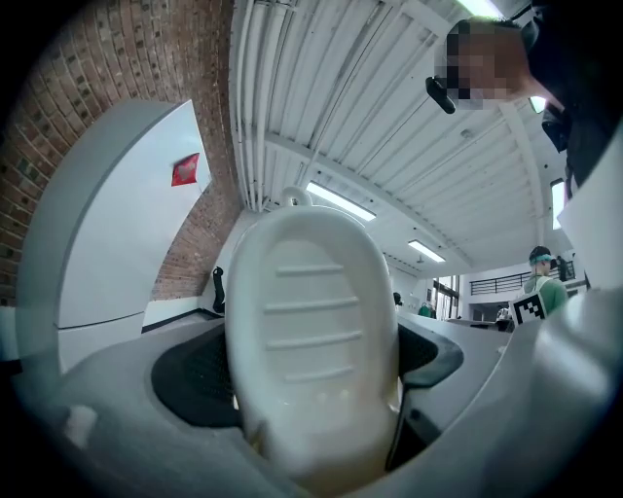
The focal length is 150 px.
How much more depth does point x=286, y=161 have than point x=346, y=156?
=> 0.39m
Depth check: is point x=401, y=211 in front of point x=423, y=259 from the camera's point of view? Return a boolean.
=> true
Camera-to-point x=394, y=139 range?
=> 1.30m
Depth estimate for point x=355, y=207, please.
=> 2.10m
